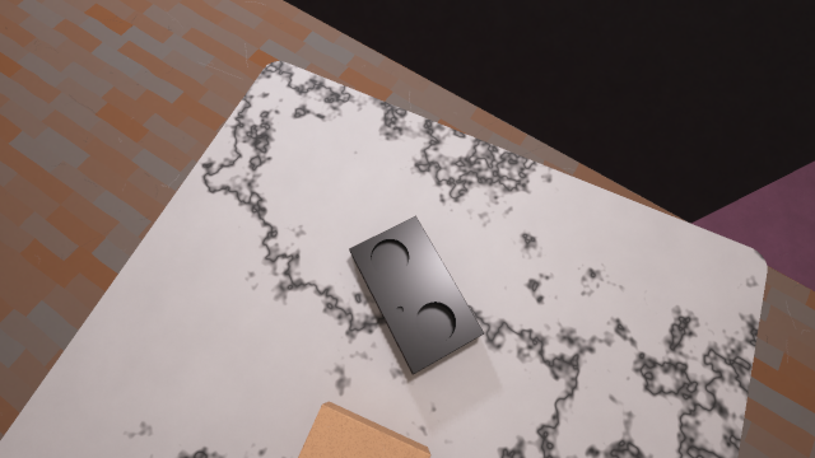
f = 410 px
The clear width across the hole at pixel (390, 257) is 2.8cm.
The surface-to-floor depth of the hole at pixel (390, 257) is 0.7cm.
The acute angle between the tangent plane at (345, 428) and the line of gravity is 90 deg.
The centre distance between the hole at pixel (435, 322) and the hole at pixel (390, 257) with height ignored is 5.6cm.
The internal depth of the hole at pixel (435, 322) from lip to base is 1.1cm.
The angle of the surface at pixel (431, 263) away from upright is 90 deg.
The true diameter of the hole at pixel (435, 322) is 2.8cm.
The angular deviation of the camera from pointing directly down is 19 deg.
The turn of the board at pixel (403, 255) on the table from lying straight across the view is 62 deg.
